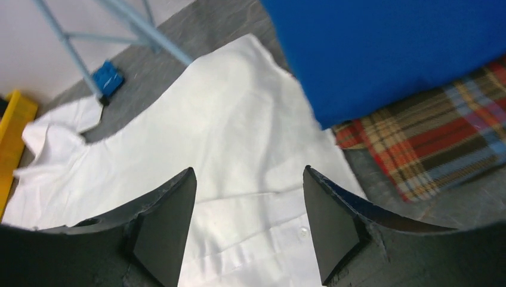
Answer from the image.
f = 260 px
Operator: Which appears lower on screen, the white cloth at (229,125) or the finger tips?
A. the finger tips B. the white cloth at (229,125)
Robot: A
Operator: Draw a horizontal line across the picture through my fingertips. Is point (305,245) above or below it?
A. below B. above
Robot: A
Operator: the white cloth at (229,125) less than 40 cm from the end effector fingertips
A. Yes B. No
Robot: A
